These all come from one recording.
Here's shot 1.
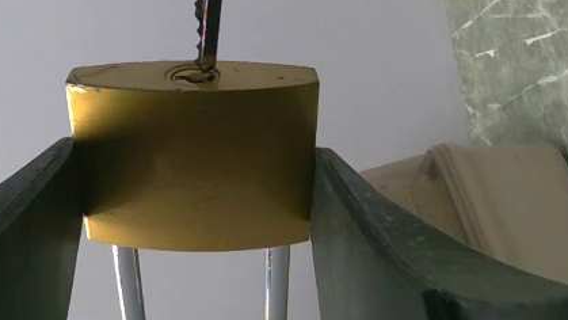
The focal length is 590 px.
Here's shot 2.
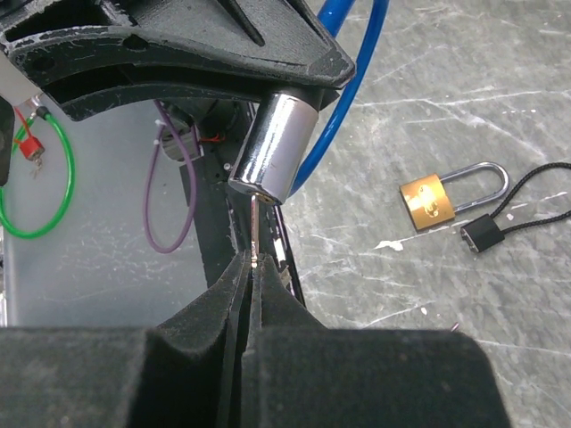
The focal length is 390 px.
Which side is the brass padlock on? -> right
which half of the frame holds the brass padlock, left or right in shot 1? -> left
